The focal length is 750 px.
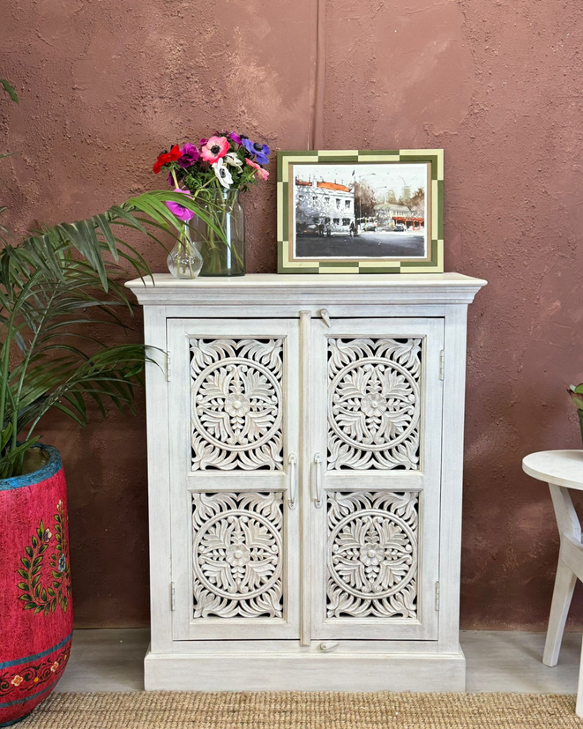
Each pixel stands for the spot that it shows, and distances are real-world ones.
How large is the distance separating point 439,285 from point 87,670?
1.64 meters

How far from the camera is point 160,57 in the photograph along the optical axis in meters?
2.47

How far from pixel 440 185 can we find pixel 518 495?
3.63ft

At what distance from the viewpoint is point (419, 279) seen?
7.12 feet

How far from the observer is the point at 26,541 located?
6.64ft

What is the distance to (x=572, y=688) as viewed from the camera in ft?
7.57

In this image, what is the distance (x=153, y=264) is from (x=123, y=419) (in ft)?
1.79

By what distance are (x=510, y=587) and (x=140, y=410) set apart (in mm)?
1451

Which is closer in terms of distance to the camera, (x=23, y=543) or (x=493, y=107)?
(x=23, y=543)

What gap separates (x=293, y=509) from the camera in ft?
7.41

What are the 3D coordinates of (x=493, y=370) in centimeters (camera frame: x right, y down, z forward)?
(70, 2, 259)

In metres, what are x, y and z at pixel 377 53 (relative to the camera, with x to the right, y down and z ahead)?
(0.28, -1.02, 2.46)

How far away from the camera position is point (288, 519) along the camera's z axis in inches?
88.9

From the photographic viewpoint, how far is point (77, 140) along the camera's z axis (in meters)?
2.50

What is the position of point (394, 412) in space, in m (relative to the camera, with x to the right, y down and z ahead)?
(0.31, 0.14, 2.23)

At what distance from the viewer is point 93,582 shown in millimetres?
2685

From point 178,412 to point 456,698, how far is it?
1.20 metres

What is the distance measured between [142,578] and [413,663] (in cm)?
100

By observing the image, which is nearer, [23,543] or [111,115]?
[23,543]

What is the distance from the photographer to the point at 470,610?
2.69 metres
